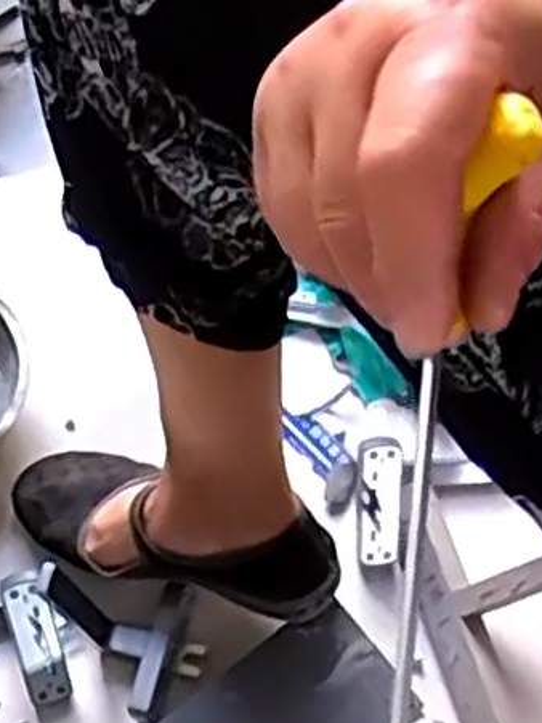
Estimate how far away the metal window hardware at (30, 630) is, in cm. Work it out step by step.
Edge pixels: (17, 573), (57, 704)
Physical size ≈ 9.6 cm
Size in the image = √((57 − 17)² + (704 − 573)²) = 137 px
Focal length ≈ 1040 px
Depth = focal length × physical size / size in the image = 1040 × 9.6 / 137 = 72.9 cm
